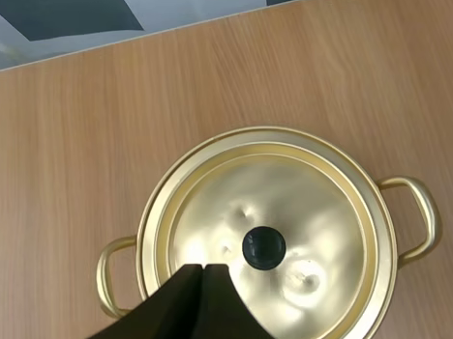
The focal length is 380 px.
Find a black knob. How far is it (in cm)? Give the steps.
Location: (265, 247)
Edge pixels: (242, 248), (286, 248)
Span in pixels = 286 - 242 = 44 px
True span: about 2.7 cm
Distance = focal length * true span / span in pixels = 380 * 2.7 / 44 = 23.3 cm
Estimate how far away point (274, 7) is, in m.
0.380
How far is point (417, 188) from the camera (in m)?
0.228
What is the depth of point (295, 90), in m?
0.355
